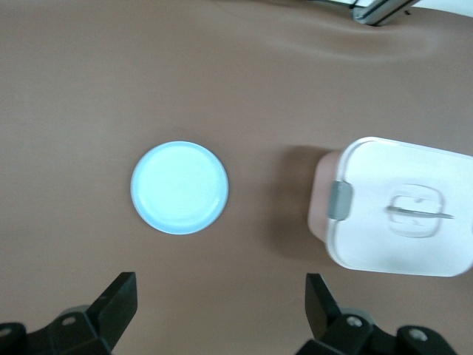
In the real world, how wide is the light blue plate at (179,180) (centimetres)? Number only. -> 19.0
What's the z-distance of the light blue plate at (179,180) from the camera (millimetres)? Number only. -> 578
